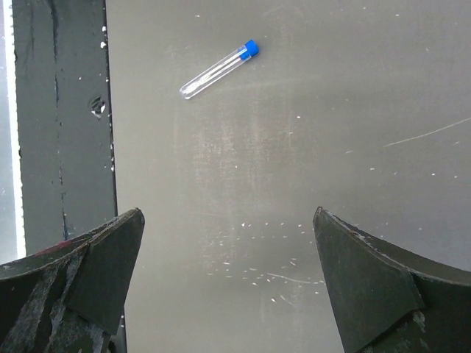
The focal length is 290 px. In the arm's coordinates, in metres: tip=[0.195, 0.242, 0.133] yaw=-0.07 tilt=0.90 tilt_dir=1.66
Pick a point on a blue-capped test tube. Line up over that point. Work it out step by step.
Blue-capped test tube: at (247, 51)
Where the gripper would land: (255, 202)
Offset right in the image ≈ -0.006 m
Offset up in the image ≈ 0.139 m
Image right, in the arm's axes = (cos(yaw), sin(yaw)) = (cos(-0.07), sin(-0.07)) = (0.998, -0.070)
Image up, in the arm's axes = (-sin(yaw), cos(yaw)) = (0.070, 0.998)
Move = offset right × image right + offset up × image up = -0.006 × (0.998, -0.070) + 0.139 × (0.070, 0.998) = (0.004, 0.139) m
New position = tip + move = (0.195, 0.242) + (0.004, 0.139) = (0.199, 0.381) m
Length of the move = √(0.004² + 0.139²) = 0.139 m
Lined up already (within 0.02 m)? 0.139 ≥ 0.02, so no
